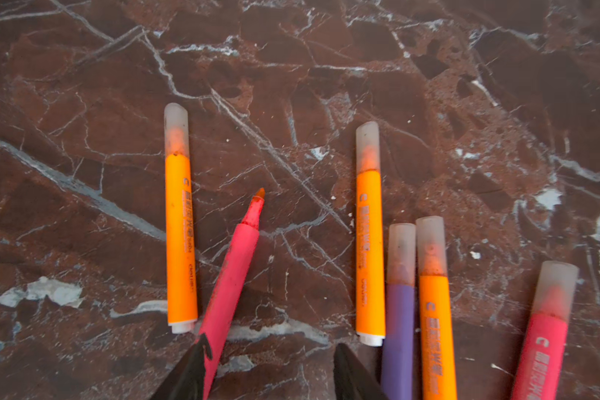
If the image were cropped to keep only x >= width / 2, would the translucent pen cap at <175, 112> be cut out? yes
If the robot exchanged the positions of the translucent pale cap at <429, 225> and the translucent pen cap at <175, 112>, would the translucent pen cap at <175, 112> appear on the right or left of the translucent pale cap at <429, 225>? right
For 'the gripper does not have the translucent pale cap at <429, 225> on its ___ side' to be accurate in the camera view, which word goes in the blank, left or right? left
